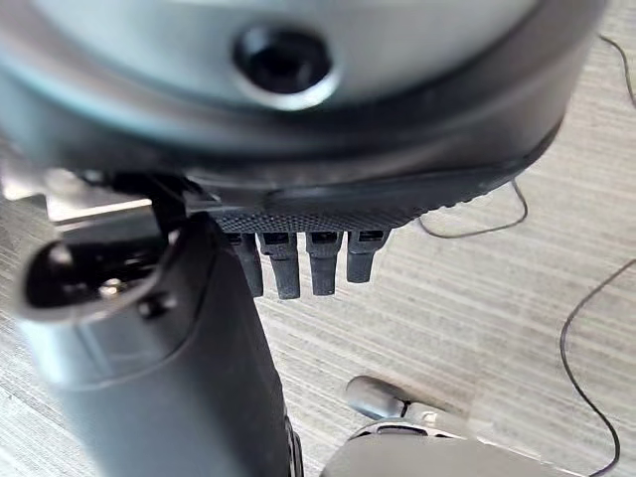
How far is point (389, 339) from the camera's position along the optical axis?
60.1 centimetres

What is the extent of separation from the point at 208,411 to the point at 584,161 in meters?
0.81

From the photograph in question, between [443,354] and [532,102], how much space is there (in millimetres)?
599

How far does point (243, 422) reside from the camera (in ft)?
0.21

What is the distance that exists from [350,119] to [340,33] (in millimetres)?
13

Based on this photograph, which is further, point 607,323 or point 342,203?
point 607,323

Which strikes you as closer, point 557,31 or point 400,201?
point 557,31

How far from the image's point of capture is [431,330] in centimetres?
58.7

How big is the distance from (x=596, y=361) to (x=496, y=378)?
0.550 feet

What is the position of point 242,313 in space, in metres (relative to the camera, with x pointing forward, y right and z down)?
(0.063, -0.016, 0.013)

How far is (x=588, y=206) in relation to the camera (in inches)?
22.87

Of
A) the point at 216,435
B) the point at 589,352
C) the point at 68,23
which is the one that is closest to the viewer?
the point at 68,23

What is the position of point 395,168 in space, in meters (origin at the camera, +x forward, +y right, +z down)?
(0.062, 0.016, -0.017)

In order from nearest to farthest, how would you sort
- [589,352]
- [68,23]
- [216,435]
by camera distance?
[68,23] → [216,435] → [589,352]

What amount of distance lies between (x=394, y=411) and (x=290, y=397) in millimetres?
211

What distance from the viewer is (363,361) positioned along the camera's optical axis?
23.87 inches

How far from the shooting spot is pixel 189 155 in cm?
5.4

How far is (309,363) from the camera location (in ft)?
2.08

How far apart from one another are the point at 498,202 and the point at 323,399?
21.31 inches

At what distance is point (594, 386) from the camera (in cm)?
51.1

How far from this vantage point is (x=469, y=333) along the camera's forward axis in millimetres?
572

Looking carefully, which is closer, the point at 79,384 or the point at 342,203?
the point at 79,384

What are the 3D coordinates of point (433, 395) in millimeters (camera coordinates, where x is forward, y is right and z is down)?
(564, 218, 273)
